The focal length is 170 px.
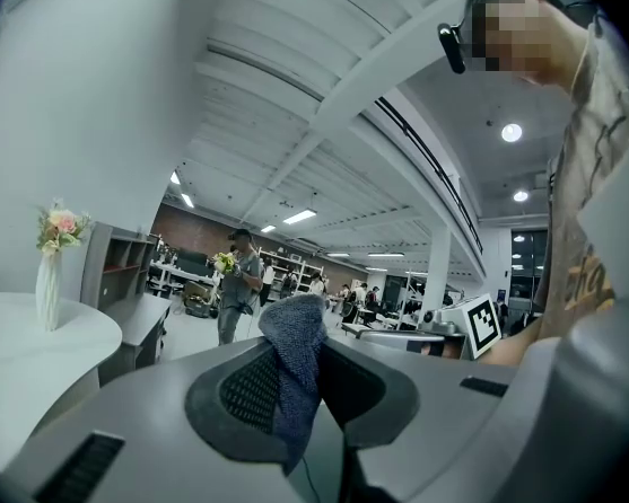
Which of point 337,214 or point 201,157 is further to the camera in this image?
point 337,214

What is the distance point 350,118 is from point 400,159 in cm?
79.1

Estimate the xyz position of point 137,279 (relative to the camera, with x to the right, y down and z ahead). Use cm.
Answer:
(-153.0, 24.1, 101.7)

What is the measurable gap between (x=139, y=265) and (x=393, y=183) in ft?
8.928

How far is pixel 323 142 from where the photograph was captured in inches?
71.80

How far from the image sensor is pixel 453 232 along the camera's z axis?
2470 mm

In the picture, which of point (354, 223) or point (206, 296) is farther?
point (354, 223)

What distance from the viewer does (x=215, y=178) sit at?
3129 mm

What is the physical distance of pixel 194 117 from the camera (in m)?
1.272

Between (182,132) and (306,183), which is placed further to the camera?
(306,183)

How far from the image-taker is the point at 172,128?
0.953 metres

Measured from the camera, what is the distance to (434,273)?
93.64 inches

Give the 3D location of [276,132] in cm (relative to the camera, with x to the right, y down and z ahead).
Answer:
(-42.6, -142.4, 175.3)

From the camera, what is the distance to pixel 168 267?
2.676m

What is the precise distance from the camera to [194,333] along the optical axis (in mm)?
2114

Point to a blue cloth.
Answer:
(293, 350)

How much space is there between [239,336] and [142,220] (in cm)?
243.5

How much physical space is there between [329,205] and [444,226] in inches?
84.26
